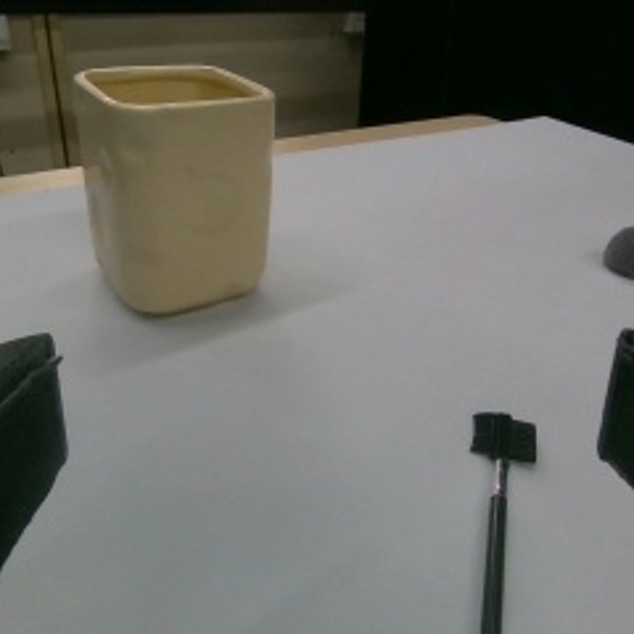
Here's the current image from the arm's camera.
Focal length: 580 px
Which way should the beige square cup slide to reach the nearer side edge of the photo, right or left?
Left
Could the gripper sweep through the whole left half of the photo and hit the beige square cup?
Yes
